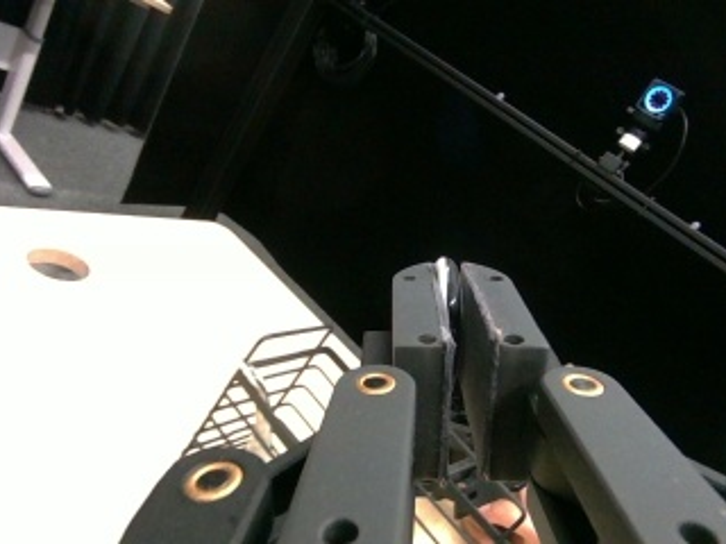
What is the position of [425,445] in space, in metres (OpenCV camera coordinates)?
(0.011, 0.029, 0.082)

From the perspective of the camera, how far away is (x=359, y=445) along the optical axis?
5.9cm

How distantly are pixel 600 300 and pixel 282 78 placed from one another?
1.16m

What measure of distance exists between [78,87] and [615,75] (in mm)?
2189

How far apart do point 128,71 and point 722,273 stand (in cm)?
246.6

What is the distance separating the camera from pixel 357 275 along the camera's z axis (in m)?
1.55

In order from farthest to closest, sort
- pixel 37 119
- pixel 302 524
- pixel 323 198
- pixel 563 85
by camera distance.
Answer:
pixel 37 119 > pixel 323 198 > pixel 563 85 > pixel 302 524

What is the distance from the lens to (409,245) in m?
1.46

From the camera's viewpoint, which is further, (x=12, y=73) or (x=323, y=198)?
(x=12, y=73)

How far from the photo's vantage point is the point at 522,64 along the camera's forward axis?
1257 mm

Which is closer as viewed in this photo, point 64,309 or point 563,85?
point 64,309

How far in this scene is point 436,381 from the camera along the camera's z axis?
0.08 m

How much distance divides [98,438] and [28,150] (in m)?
1.99

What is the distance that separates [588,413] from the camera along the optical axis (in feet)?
0.20

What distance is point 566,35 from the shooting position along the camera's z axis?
47.13 inches

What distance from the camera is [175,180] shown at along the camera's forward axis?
1.66 metres

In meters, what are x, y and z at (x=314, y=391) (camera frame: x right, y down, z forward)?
(-0.048, 0.119, 0.499)
